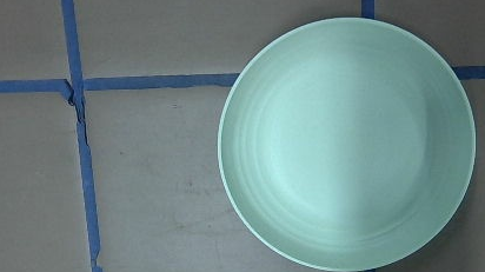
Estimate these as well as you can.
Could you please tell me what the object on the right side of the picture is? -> A round plate or shallow bowl
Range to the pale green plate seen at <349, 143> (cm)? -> 44.7 centimetres, roughly.
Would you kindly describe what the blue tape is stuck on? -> The blue tape is on a flat grey surface.
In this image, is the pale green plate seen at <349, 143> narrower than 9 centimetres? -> no
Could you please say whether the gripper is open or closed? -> No gripper is visible
